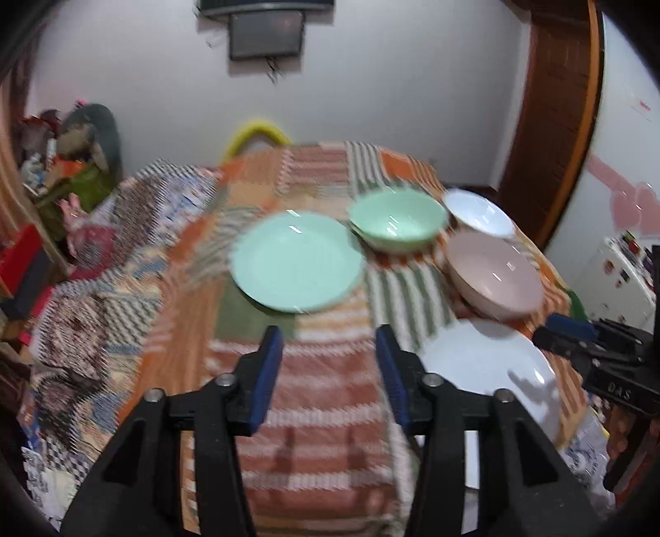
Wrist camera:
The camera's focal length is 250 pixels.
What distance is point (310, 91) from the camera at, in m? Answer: Around 1.187 m.
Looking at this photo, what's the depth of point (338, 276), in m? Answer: About 0.328 m from the camera.
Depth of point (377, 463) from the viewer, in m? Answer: Point (377, 463) sits about 0.170 m away.
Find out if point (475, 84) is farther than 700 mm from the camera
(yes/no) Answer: Yes.
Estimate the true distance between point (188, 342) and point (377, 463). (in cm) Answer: 25.5 cm
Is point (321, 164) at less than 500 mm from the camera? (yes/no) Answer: No.
